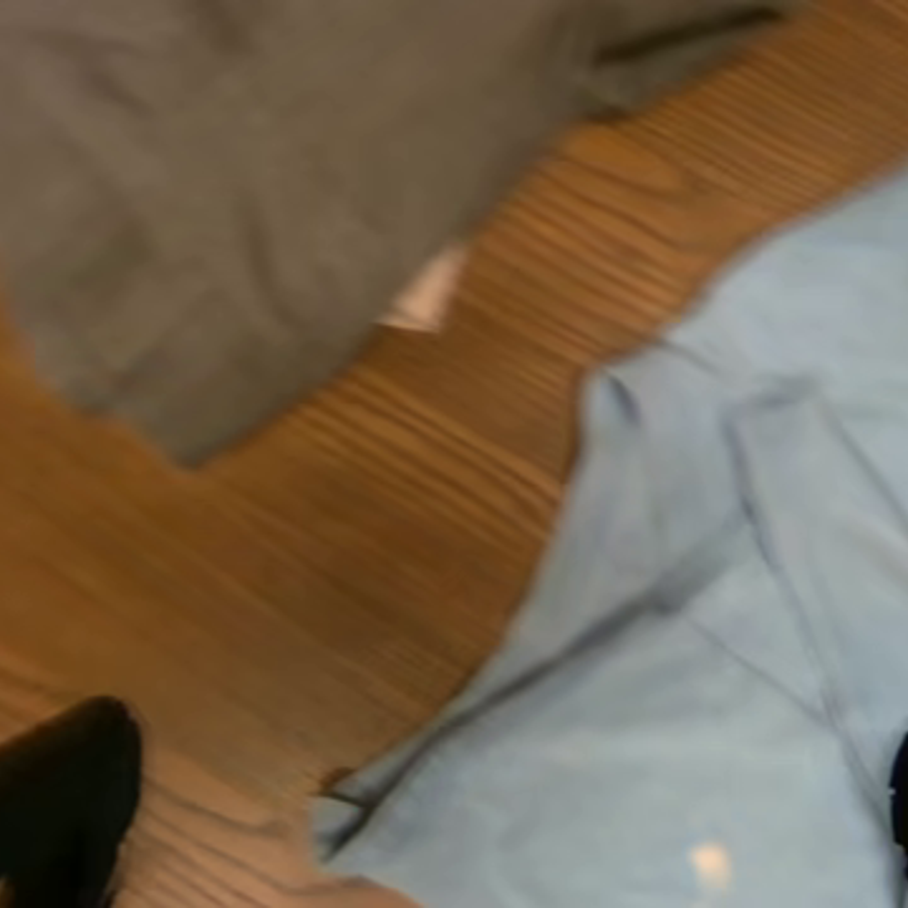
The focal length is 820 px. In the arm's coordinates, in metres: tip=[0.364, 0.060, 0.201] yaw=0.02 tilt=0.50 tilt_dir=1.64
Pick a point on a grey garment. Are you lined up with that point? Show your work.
Grey garment: pixel (225, 160)
Spot straight below the gripper: (533, 572)
Gap right in the picture ≈ -0.091 m
Gap up in the picture ≈ 0.126 m
Picture right, in the arm's axes = (cos(yaw), sin(yaw)) = (cos(0.02), sin(0.02)) = (1.000, 0.020)
Picture up, in the arm's axes = (-sin(yaw), cos(yaw)) = (-0.020, 1.000)
Move = gap right × picture right + gap up × picture up = -0.091 × (1.000, 0.020) + 0.126 × (-0.020, 1.000) = (-0.094, 0.124) m
Goal = tip + move = (0.364, 0.060) + (-0.094, 0.124) = (0.270, 0.184) m
Length of the move = √((-0.094)² + 0.124²) = 0.156 m
Lined up (within 0.02 m)? 0.156 ≥ 0.02, so no
